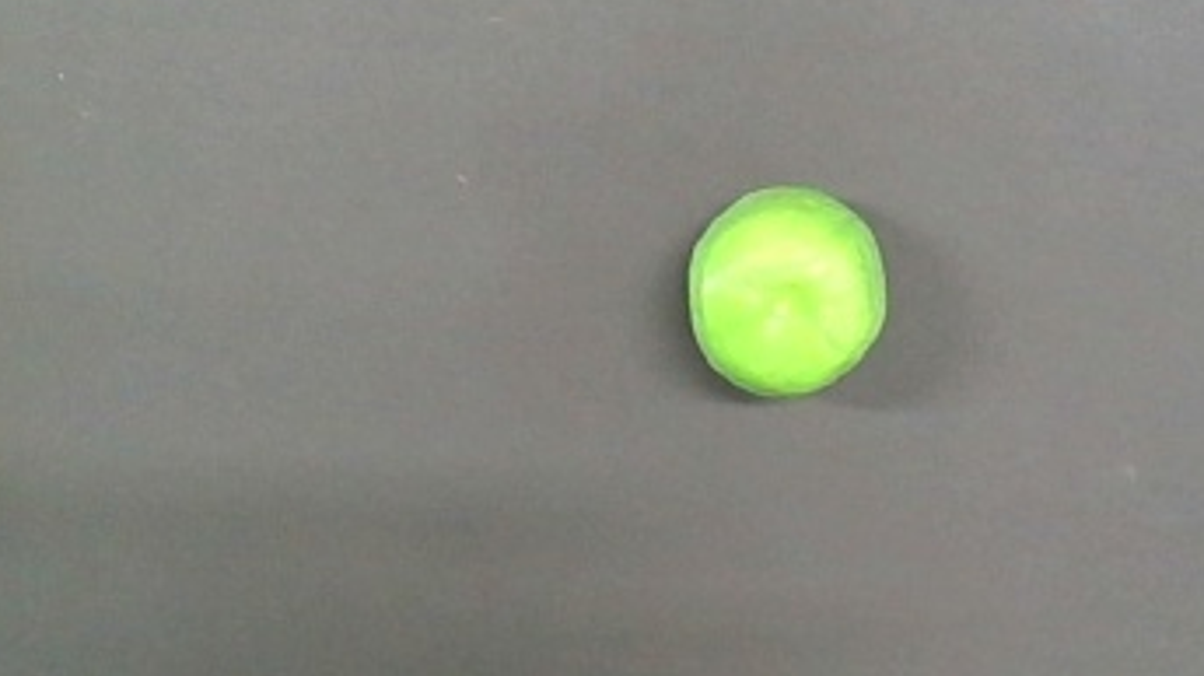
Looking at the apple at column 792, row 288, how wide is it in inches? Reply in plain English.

To fit around the apple at column 792, row 288, the fingers should spread 2.8 inches.

